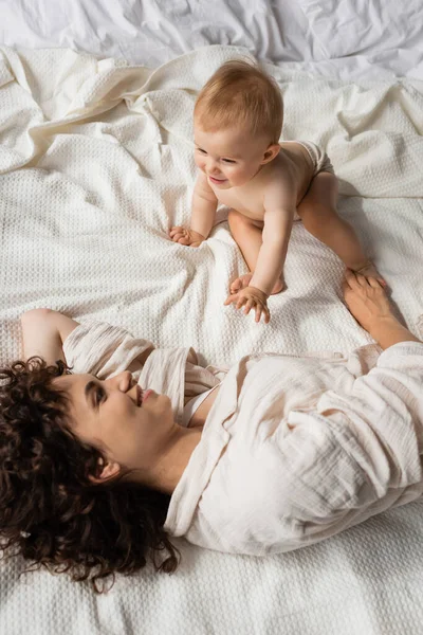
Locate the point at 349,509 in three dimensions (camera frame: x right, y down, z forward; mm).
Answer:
(214, 297, 1009)

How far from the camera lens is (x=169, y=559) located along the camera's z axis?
104 cm

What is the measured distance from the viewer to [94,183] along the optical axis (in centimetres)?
157

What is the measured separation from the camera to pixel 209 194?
4.84 ft

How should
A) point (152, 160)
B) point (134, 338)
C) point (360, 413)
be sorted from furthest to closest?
point (152, 160), point (134, 338), point (360, 413)

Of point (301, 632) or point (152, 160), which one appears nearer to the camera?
point (301, 632)

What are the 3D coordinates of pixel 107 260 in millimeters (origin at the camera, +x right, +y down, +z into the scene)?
(-228, -124, 1425)

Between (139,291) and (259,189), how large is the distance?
0.33m

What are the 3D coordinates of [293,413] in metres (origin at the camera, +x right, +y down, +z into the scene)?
(0.13, 0.15, 1.01)

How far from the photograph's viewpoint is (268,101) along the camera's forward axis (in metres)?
1.20

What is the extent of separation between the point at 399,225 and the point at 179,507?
2.95ft

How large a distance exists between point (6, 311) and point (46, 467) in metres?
0.43

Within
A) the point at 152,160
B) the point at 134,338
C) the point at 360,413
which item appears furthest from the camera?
the point at 152,160

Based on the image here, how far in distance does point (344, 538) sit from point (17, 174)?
3.51ft

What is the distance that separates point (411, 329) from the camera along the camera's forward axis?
4.59 ft

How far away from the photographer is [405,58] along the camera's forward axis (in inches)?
74.5

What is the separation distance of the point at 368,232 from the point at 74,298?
0.71 m

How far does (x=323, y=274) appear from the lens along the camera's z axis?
1.46 meters

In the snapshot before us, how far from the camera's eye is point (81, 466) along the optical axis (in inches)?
39.4

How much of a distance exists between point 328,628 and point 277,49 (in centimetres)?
152

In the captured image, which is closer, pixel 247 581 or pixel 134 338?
pixel 247 581

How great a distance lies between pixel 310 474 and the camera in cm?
94

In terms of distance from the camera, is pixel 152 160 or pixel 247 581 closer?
pixel 247 581
